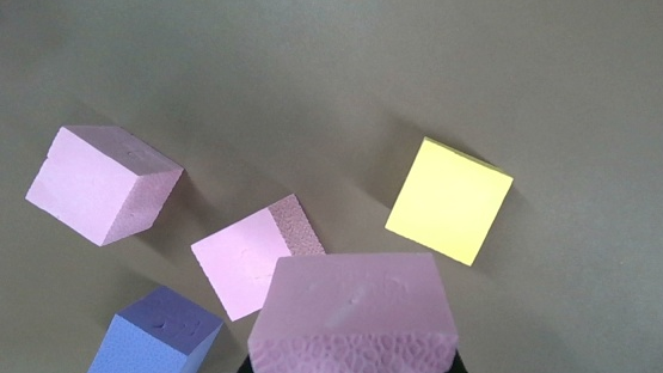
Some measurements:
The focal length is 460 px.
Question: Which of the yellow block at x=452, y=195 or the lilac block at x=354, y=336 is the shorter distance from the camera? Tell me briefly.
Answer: the lilac block

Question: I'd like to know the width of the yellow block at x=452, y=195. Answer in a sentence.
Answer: It's about 2.4 in across.

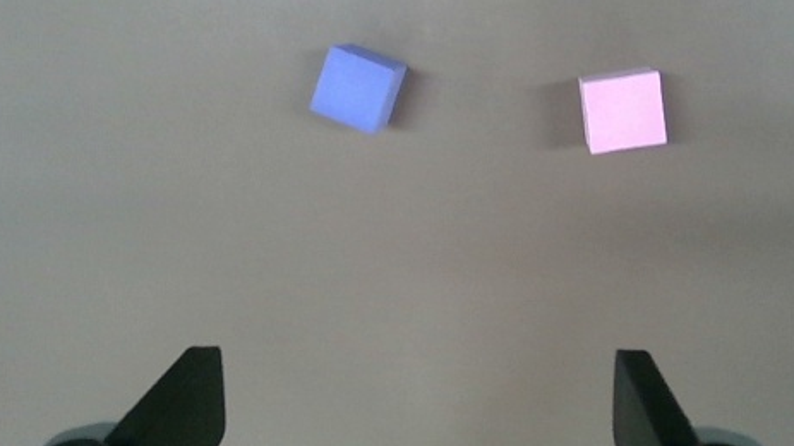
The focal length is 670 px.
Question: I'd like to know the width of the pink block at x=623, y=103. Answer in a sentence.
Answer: It's about 2.5 in across.

